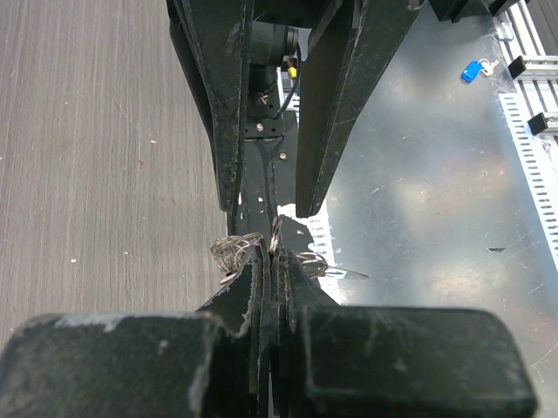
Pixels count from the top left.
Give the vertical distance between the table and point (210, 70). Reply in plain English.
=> It's 14.5 inches up.
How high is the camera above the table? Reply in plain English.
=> The camera is at 17.5 inches.
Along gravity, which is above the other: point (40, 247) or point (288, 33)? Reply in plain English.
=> Point (288, 33) is higher.
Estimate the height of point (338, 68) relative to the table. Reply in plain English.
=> It's 14.4 inches up.
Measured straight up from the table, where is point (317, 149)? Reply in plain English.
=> Its height is 13.6 inches.
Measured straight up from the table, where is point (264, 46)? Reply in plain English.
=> It's 4.8 inches up.
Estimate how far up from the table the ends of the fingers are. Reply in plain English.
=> The tips are 11.7 inches up.
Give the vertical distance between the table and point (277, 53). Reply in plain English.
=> Its height is 4.6 inches.
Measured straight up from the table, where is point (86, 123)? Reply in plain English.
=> Its height is 0.0 inches.
